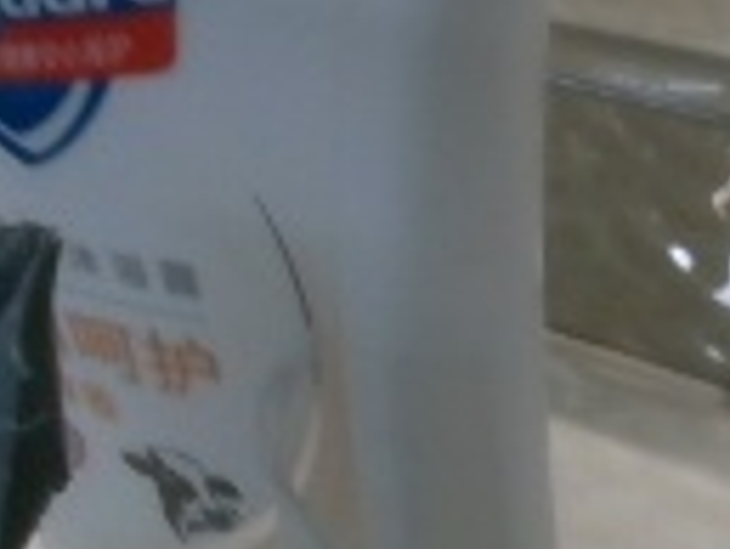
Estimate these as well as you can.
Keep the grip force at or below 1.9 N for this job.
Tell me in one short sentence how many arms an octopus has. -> An octopus has eight arms.
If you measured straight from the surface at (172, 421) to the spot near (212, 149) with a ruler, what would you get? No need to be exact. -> 4 cm.
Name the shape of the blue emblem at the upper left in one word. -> shield
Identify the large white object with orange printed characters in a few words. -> printed product packaging
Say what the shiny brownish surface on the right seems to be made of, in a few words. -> polished stone or tile
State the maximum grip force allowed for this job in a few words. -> 1.9 N
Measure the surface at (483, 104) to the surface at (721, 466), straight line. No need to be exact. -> 17 cm.
